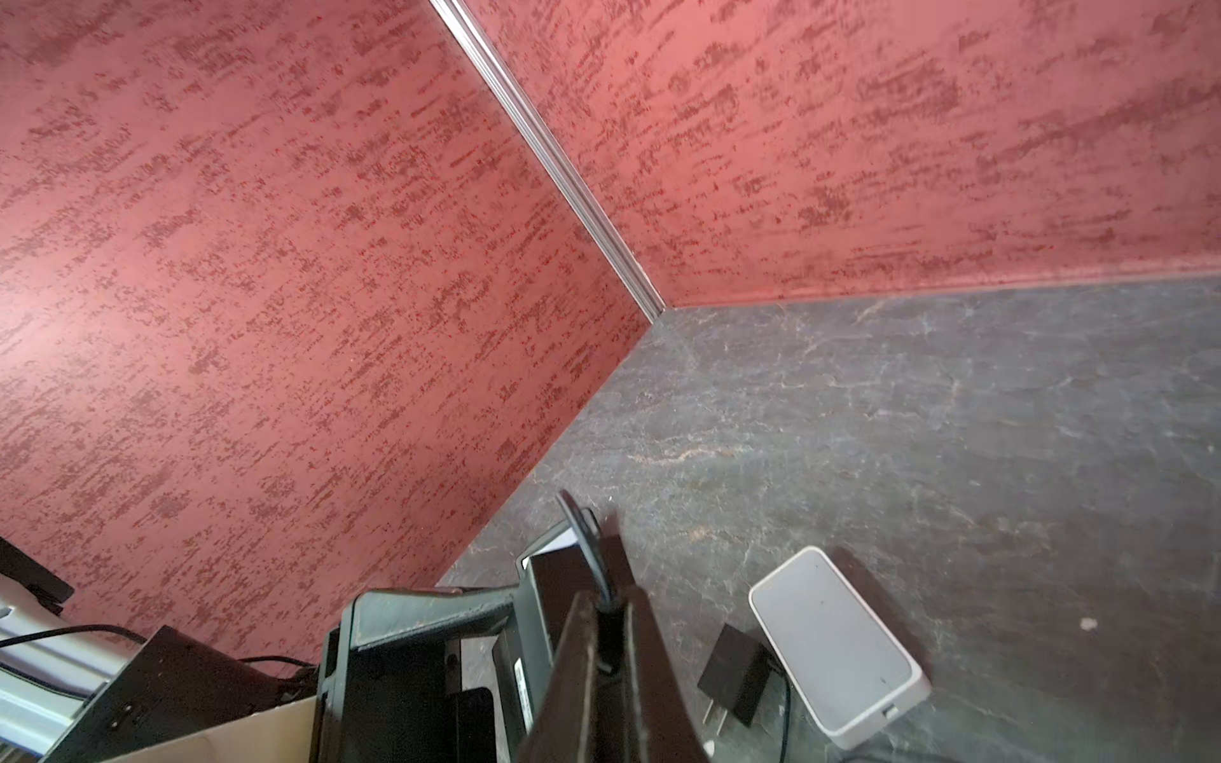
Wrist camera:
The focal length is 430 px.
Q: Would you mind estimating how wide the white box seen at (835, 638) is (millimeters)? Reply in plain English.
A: A grasp on the white box seen at (835, 638) requires a jaw opening of about 70 mm.
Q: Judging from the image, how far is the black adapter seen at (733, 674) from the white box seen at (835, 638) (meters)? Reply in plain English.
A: The estimated distance from the white box seen at (835, 638) to the black adapter seen at (733, 674) is 0.075 m.
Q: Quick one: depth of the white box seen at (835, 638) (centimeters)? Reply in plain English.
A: From the viewpoint of this photo, the white box seen at (835, 638) is 29.0 cm away.
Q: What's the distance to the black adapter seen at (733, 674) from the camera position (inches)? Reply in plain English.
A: The black adapter seen at (733, 674) is at a depth of 12.2 in.
